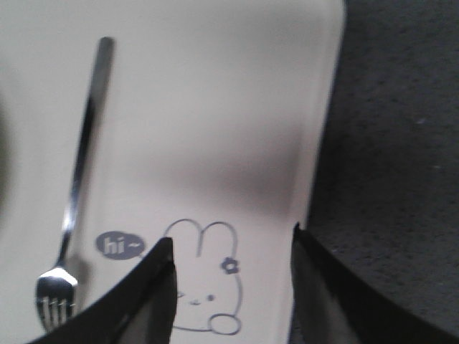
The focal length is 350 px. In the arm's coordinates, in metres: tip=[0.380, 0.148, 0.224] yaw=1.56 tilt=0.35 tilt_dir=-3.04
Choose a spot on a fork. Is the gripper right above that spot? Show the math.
Fork: pixel (56, 286)
Spot straight below the gripper: (241, 212)
Gap right in the picture ~ -0.112 m
Gap up in the picture ~ -0.040 m
Picture right, in the arm's axes = (cos(yaw), sin(yaw)) = (cos(1.56), sin(1.56)) = (0.011, 1.000)
Picture up, in the arm's axes = (-sin(yaw), cos(yaw)) = (-1.000, 0.011)
Move = gap right * picture right + gap up * picture up = -0.112 * (0.011, 1.000) + (-0.040) * (-1.000, 0.011) = (0.039, -0.112) m
Target = tip + move = (0.380, 0.148) + (0.039, -0.112) = (0.419, 0.036) m
Length of the move = sqrt(0.039**2 + (-0.112)**2) = 0.119 m
Lined up (within 0.02 m)? 0.119 >= 0.02, so no
